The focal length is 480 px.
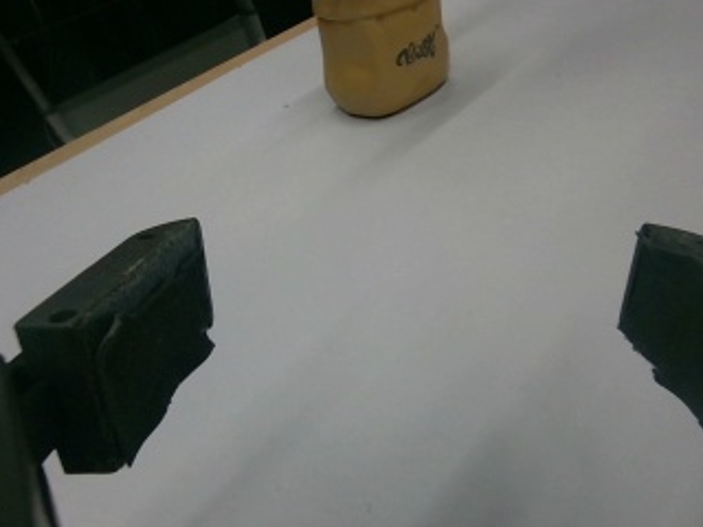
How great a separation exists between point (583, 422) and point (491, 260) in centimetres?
7.5

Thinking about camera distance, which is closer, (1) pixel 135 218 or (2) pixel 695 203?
(2) pixel 695 203

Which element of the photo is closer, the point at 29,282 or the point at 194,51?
the point at 29,282

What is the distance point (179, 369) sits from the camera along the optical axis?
85mm

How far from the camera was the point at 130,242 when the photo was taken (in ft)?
0.292

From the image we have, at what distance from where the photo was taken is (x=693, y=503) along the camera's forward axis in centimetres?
11.2

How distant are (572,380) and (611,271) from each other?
0.052 m

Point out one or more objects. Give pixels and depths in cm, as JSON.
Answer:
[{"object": "tan wooden cup", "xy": [385, 53], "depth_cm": 27.6}]

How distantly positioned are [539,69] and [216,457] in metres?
0.295

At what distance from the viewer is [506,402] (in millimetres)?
144

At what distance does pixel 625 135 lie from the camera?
0.757 feet

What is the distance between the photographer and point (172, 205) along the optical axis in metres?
0.289

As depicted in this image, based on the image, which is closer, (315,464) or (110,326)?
(110,326)

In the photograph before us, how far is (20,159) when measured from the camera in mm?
1435

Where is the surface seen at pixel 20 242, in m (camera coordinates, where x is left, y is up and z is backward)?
(0.199, 0.013, -0.299)

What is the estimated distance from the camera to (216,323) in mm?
204

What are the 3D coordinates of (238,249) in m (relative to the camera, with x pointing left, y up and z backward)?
(0.055, 0.007, -0.239)

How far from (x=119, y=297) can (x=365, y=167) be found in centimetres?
20.6
